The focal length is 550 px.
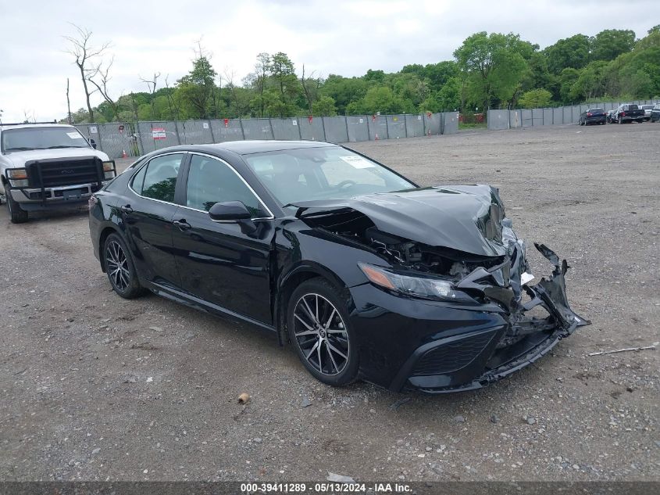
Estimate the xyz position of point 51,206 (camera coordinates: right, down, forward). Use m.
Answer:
(-5.65, -0.84, 11.10)

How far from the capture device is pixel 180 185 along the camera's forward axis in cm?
489

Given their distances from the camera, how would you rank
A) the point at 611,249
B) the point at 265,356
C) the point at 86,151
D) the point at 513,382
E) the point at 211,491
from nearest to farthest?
the point at 211,491, the point at 513,382, the point at 265,356, the point at 611,249, the point at 86,151

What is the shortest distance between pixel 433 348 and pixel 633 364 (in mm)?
1696

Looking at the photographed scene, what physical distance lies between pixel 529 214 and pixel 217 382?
662 centimetres

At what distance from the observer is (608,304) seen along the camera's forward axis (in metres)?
4.92

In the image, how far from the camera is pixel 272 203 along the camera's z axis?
4.09 m

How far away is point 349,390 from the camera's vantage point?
12.1 ft

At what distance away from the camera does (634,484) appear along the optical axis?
2.67 metres

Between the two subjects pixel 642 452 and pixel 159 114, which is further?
pixel 159 114

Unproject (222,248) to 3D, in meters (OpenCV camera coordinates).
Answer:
(-0.84, 0.01, 4.28)

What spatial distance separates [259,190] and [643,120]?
52.9 meters

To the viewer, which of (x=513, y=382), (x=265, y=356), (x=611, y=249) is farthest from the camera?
(x=611, y=249)

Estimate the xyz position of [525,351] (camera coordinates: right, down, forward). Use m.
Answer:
(1.27, 0.67, 3.55)

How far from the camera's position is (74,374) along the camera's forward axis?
4238 mm

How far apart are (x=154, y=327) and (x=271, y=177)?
1.89m

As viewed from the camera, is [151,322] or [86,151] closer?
[151,322]

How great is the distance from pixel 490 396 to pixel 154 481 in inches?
82.1

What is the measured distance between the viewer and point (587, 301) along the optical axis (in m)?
5.02

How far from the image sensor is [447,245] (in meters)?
3.33

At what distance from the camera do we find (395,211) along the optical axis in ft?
11.8

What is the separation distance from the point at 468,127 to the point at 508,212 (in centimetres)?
6498
